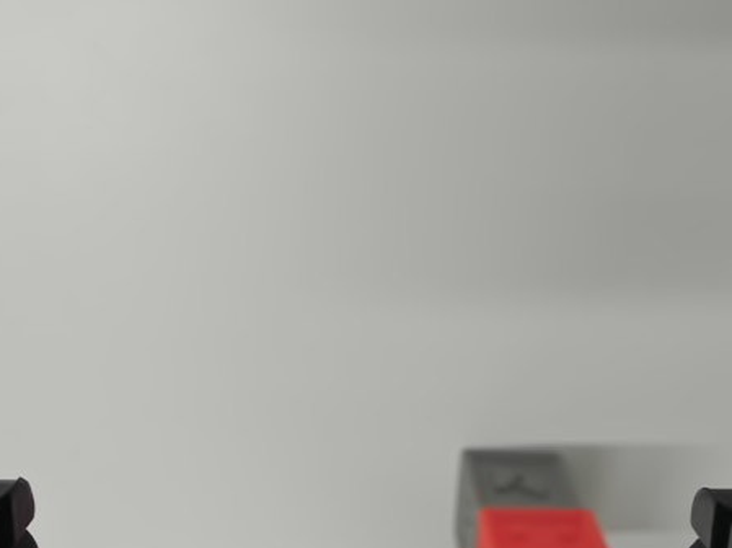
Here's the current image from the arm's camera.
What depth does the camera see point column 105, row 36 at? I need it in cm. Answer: 37.9 cm
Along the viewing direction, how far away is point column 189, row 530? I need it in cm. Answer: 46.6 cm
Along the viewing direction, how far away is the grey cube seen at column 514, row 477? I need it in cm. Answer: 43.8 cm
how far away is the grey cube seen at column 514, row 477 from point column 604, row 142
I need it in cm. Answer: 18.0 cm
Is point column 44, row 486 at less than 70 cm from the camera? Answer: yes
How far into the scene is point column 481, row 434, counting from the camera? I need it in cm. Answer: 44.8 cm
